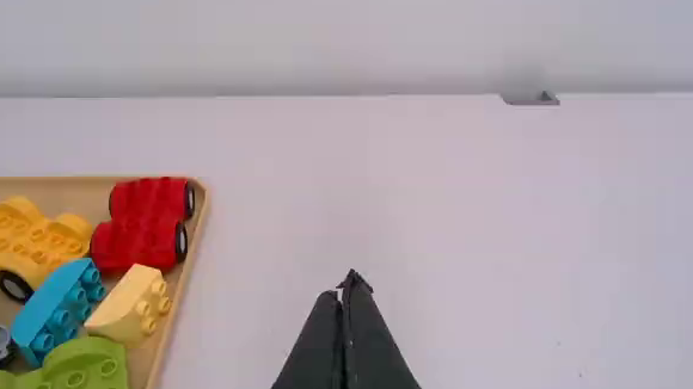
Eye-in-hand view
Q: How far ahead of the fingertips, along the approach axis, is the green hollow block at (x=80, y=388)?
A: about 0.089 metres
Q: How far ahead of the fingertips, along the approach axis, is the pale yellow block at (x=130, y=310)?
A: about 0.131 metres
Q: How far ahead of the fingertips, along the approach axis, is the wooden tray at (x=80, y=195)?
A: about 0.270 metres
Q: How far ahead of the fingertips, along the approach axis, is the red car?
A: about 0.196 metres
Q: Where is the green hollow block at (x=80, y=388) left-right relative to the gripper fingers, and how far?
A: left by 0.136 metres
Q: Does the red car appear on the left or right relative to the tool tip?
A: left
